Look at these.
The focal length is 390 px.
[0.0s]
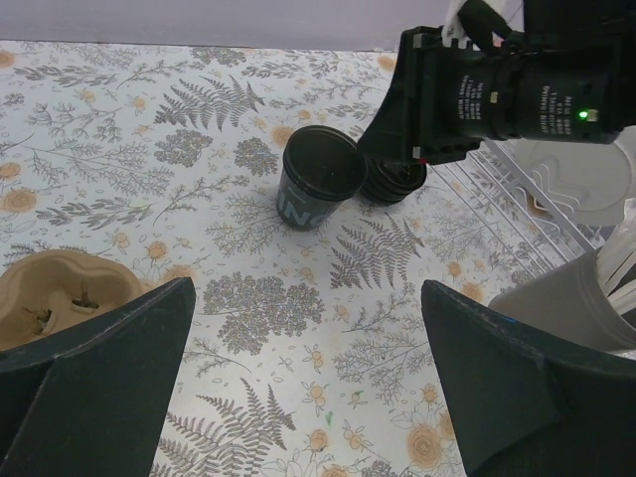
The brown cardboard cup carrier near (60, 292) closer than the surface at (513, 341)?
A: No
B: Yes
A
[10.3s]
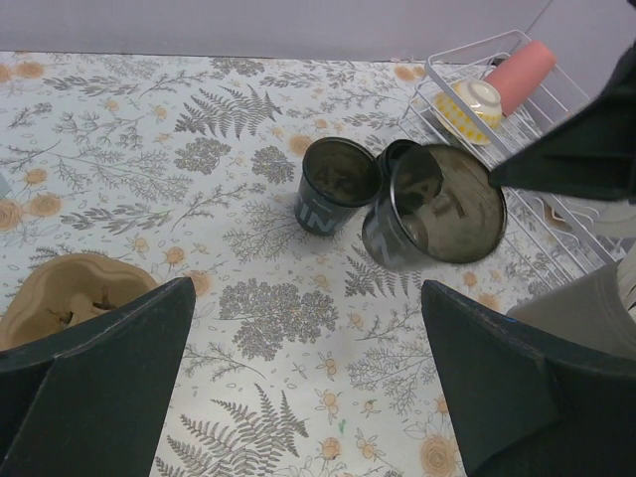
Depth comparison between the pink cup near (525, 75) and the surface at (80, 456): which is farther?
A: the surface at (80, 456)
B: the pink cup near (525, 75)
B
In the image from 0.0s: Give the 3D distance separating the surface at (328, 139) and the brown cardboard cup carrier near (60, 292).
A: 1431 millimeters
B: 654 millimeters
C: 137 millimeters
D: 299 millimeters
D
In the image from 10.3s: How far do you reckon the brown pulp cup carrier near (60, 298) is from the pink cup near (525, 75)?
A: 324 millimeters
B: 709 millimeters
B
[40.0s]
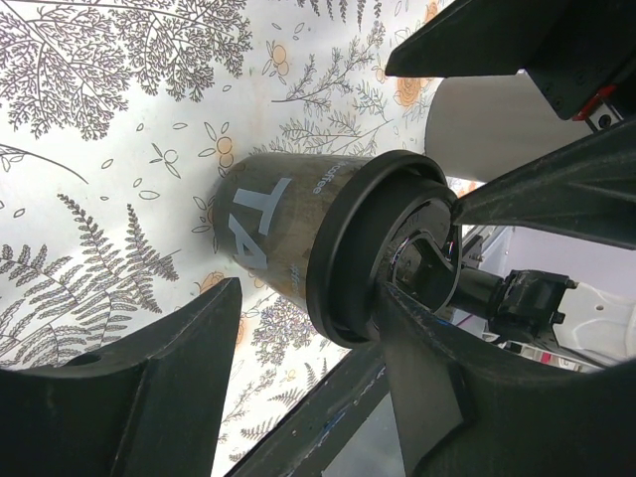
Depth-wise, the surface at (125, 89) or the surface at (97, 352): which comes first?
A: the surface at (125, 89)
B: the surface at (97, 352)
B
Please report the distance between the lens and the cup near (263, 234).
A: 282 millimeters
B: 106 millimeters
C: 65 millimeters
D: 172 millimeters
D
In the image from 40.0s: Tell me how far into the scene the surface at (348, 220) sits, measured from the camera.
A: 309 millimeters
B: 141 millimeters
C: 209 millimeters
B
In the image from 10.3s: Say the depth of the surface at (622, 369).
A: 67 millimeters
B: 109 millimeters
A
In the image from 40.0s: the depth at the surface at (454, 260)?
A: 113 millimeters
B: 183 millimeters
B
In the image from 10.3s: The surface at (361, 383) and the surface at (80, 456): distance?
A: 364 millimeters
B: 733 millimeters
A
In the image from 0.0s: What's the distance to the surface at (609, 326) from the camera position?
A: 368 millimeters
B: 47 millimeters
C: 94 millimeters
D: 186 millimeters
A
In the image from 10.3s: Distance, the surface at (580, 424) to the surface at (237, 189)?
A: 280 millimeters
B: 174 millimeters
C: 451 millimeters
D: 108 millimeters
C
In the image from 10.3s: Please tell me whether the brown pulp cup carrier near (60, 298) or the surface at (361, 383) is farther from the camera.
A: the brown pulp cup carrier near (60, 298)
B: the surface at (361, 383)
B
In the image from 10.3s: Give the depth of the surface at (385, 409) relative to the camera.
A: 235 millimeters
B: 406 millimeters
B
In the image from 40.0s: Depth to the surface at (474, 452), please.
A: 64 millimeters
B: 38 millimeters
A
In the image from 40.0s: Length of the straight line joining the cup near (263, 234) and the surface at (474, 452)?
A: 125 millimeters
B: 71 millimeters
A
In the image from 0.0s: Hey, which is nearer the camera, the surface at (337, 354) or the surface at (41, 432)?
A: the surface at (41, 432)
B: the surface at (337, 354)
A
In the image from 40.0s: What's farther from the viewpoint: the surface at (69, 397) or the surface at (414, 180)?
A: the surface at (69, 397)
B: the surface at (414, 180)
B
